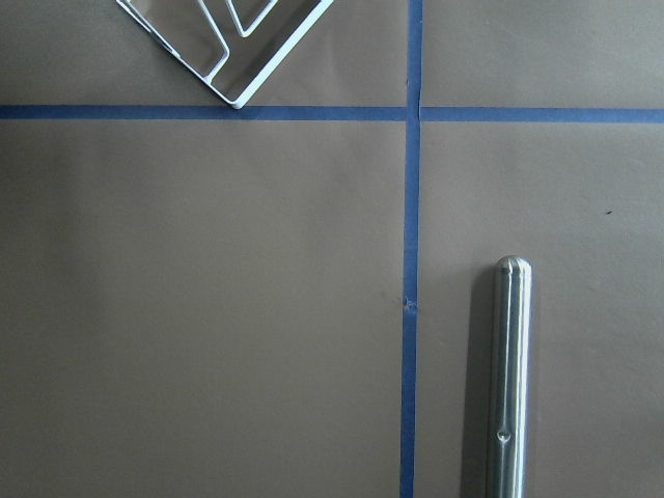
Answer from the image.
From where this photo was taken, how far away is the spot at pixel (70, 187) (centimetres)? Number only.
34.0

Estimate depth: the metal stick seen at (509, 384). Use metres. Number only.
0.322

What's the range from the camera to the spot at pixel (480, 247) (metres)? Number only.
0.336

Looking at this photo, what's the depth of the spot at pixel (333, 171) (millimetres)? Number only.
336

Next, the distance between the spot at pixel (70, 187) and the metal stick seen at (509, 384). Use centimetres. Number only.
33.2

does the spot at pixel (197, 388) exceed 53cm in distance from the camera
No.

